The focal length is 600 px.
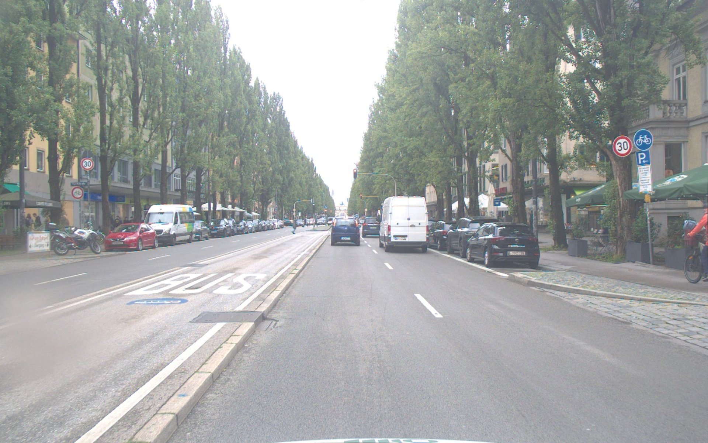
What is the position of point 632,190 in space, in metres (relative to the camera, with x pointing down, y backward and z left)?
(-0.85, -19.52, -8.93)

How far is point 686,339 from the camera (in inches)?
306

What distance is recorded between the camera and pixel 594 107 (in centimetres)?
2102

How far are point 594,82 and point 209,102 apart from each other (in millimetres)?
47962

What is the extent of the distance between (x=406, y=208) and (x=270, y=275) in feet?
43.6

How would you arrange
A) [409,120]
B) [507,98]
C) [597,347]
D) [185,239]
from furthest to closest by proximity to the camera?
[409,120] > [185,239] > [507,98] > [597,347]

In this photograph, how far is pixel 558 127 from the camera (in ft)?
76.8

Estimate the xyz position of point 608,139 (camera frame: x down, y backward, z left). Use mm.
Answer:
(-2591, -20652, -8615)

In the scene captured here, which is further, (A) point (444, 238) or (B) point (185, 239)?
(B) point (185, 239)

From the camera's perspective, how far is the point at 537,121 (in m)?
24.1

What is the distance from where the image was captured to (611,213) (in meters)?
21.1

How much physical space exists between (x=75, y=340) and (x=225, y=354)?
77.3 inches

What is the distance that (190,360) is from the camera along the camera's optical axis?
19.5 feet

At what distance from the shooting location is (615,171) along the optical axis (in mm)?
21150

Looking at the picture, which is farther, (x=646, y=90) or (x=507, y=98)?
(x=507, y=98)

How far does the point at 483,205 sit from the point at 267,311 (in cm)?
4450

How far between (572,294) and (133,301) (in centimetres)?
849

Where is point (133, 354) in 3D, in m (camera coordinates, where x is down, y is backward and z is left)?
(1.37, -6.24, 2.37)

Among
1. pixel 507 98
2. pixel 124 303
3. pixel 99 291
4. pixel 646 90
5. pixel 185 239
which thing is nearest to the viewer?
pixel 124 303

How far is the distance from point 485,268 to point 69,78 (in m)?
26.0

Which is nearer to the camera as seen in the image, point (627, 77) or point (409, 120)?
point (627, 77)

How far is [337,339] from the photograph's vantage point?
7674 millimetres

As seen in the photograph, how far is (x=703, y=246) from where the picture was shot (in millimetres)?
12999
